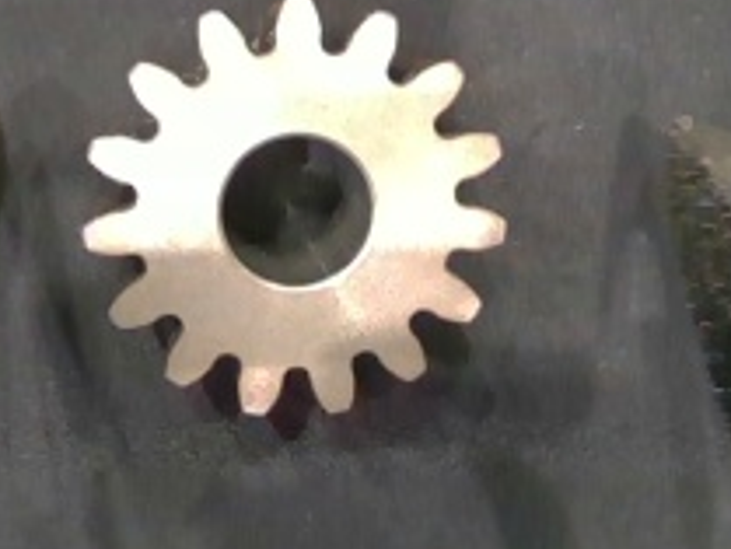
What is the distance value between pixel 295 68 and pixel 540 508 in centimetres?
6.9

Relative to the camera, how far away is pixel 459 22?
5.27 inches

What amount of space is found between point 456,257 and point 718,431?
42 mm

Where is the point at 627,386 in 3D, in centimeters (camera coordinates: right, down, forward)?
(3.3, 1.4, 15.0)

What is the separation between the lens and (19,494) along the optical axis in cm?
13.9

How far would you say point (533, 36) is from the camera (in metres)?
0.136

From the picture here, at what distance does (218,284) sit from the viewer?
115mm

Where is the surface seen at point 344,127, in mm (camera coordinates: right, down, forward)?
(-2, -15, 115)

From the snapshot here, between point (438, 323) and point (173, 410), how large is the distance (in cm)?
3.4

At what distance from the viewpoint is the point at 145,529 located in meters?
0.143

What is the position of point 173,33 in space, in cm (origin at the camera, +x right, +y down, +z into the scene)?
(-2.2, -2.8, 12.8)

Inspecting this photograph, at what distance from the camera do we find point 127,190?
13.2 centimetres

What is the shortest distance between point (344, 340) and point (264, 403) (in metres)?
0.010

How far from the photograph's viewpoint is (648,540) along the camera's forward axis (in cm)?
15.6

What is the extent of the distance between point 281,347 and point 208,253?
0.040 feet

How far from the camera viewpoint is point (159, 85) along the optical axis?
0.114m

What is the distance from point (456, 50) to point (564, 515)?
0.203 feet

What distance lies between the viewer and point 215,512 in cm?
14.4
